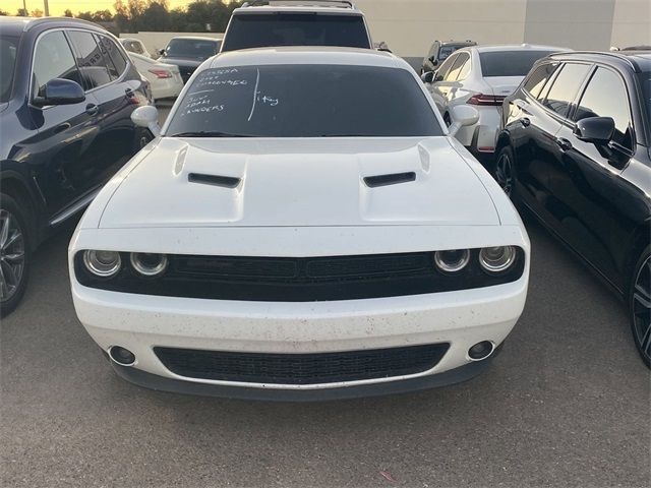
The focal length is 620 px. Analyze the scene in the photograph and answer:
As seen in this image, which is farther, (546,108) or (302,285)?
(546,108)

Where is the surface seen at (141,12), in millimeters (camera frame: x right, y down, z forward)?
(-14759, -18602, 49781)

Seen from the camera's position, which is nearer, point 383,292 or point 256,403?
point 383,292

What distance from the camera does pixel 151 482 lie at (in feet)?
8.34

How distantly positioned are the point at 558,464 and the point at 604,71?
301cm

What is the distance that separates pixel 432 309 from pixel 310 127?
5.56 feet

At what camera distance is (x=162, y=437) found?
283cm

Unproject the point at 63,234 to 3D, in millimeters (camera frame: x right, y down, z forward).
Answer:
(-2363, -87, 5586)

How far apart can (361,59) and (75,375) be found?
279 centimetres

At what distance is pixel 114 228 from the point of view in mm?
2660

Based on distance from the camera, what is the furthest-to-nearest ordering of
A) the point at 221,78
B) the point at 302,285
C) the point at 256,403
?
1. the point at 221,78
2. the point at 256,403
3. the point at 302,285

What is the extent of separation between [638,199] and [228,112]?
2492 millimetres

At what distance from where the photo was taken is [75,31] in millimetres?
5570

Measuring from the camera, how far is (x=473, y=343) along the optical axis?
270 centimetres

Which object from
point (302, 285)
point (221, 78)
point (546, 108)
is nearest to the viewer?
point (302, 285)

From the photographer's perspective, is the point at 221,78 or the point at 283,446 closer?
the point at 283,446

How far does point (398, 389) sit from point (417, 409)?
0.43 m

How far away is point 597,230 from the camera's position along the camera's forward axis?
3.96 meters

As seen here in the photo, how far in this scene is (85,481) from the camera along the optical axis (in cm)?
254

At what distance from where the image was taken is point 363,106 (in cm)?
397

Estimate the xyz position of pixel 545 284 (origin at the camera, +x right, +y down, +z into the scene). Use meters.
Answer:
(1.62, 0.30, 4.57)

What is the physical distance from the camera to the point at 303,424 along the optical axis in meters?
2.92

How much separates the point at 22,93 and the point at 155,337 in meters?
2.66
